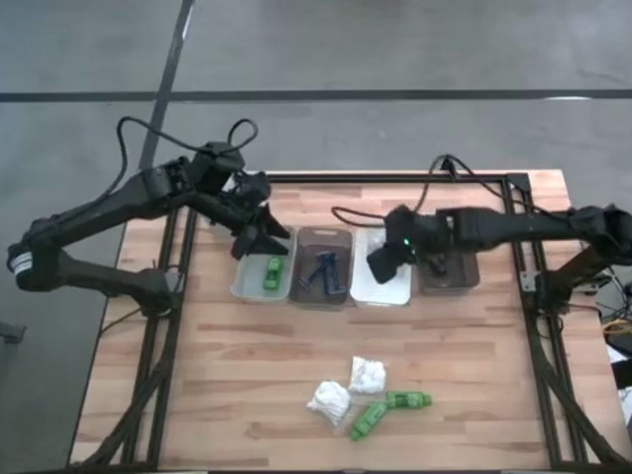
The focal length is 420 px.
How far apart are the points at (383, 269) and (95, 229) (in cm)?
49.6
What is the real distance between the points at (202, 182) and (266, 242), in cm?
15.0
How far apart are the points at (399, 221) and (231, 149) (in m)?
0.31
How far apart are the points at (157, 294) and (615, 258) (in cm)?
87.0
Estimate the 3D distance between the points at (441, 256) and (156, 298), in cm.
61.3
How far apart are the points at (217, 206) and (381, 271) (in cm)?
32.1
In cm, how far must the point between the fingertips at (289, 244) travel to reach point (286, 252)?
3.3
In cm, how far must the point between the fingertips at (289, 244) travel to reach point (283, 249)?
3.7
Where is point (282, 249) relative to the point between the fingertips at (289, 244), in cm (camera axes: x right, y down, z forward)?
-0.7, 0.9, -3.6
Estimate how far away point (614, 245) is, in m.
0.65
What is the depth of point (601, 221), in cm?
64.4
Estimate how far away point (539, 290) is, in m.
0.92
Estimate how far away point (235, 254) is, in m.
0.69
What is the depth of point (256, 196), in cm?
71.8
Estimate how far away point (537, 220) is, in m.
0.67
